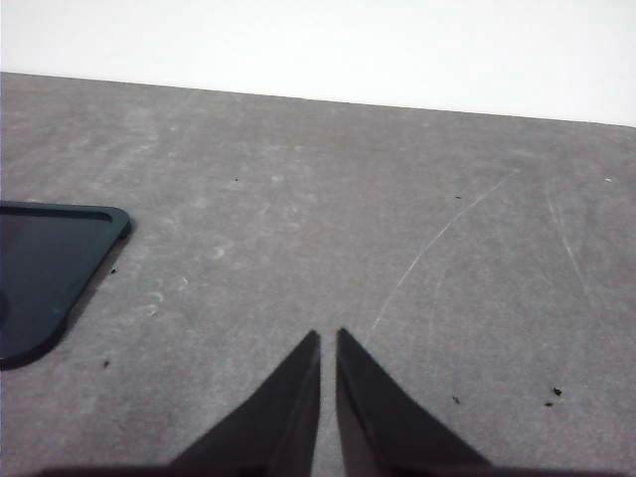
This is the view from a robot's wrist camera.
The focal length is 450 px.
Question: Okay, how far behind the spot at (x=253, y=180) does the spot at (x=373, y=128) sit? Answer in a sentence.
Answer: The spot at (x=373, y=128) is more remote from the camera than the spot at (x=253, y=180) by 16.0 centimetres.

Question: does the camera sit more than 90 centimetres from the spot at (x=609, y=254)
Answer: no

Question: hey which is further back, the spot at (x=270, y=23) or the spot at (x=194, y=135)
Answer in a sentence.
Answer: Comparing how far the spot at (x=270, y=23) and the spot at (x=194, y=135) are from the camera, the farther is the spot at (x=270, y=23).

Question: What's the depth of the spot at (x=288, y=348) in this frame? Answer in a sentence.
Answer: The spot at (x=288, y=348) sits 27.7 centimetres from the camera.

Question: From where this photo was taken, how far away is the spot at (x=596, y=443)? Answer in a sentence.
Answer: The spot at (x=596, y=443) sits 24.0 centimetres from the camera.

